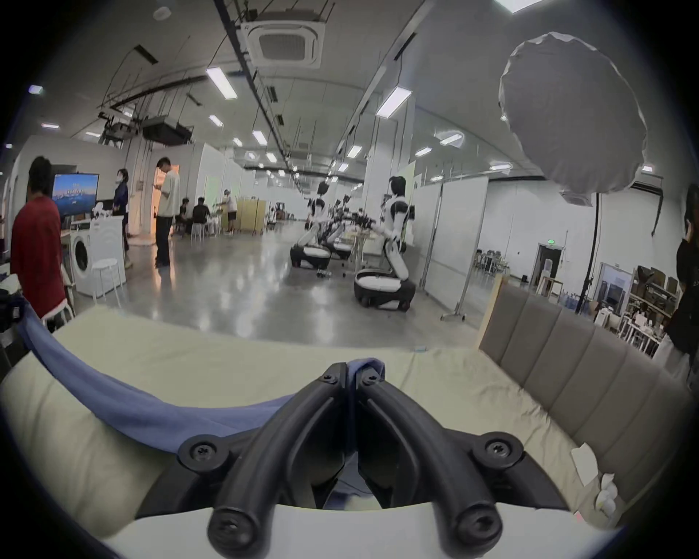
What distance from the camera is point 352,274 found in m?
3.694

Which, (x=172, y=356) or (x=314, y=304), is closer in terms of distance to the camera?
(x=172, y=356)

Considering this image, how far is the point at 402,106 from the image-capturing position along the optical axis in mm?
4762

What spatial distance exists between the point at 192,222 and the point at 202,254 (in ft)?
7.704

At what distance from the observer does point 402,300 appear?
2307 mm

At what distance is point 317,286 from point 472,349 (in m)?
2.262

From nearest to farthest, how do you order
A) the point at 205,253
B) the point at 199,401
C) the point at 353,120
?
the point at 199,401 < the point at 205,253 < the point at 353,120

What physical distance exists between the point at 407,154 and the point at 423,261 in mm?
3973

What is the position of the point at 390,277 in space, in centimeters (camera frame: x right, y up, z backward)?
(48.9, 3.0, -244.8)

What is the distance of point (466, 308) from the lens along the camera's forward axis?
111.14 inches

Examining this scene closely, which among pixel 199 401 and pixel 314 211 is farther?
pixel 314 211

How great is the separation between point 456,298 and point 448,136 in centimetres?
705.0

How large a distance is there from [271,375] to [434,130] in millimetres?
8474

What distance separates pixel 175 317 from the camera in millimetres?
1416

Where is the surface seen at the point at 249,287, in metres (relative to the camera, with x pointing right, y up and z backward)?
(-1.265, -0.102, -2.442)

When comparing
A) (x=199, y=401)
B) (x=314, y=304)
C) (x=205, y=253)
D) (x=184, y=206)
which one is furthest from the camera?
(x=184, y=206)

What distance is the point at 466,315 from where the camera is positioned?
2.403 meters

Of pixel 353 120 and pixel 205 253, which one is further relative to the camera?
pixel 353 120

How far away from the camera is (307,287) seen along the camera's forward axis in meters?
2.785

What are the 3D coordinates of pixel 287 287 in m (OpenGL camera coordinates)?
(-0.820, -0.102, -2.675)

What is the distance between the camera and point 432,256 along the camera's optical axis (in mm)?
3038

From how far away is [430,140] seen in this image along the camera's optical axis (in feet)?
21.149

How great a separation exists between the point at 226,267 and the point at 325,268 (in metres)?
1.733
